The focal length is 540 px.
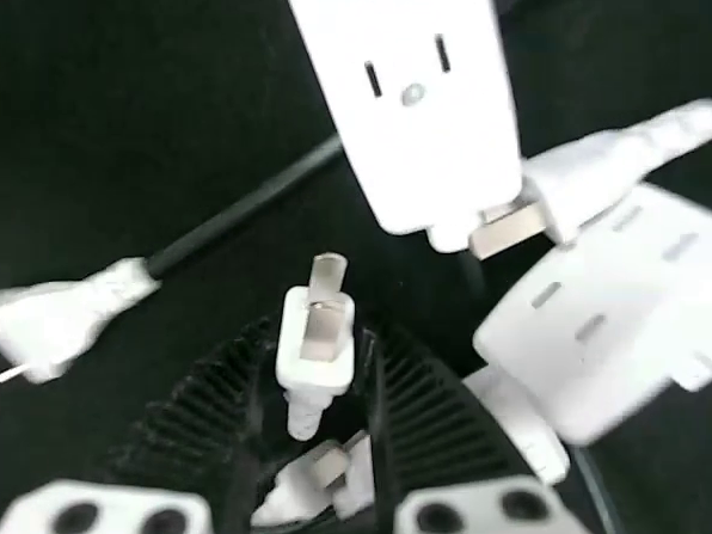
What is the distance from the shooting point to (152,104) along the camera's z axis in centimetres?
11.7

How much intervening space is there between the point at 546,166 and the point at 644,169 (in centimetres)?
1.9

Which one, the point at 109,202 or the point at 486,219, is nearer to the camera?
the point at 486,219

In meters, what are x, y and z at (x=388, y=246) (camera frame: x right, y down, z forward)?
(0.008, -0.005, 0.128)

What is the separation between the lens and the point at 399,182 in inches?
3.87

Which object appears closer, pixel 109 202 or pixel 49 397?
pixel 109 202

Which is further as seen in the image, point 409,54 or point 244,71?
point 244,71

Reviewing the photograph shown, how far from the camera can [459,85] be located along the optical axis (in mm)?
90

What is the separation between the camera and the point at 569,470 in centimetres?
15.3

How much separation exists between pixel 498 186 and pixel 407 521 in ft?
0.189

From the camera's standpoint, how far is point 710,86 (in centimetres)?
10.9

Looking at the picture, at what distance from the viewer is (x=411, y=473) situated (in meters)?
0.085

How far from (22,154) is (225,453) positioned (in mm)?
86

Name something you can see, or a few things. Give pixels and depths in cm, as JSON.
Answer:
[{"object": "outlet block", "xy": [407, 96], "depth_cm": 9.1}, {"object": "white two-prong plug", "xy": [315, 321], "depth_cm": 11.3}]

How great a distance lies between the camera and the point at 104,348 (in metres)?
0.144

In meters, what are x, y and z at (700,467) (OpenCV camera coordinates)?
(0.093, 0.054, 0.150)

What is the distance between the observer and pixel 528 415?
4.97 inches

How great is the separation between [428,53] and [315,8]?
19mm
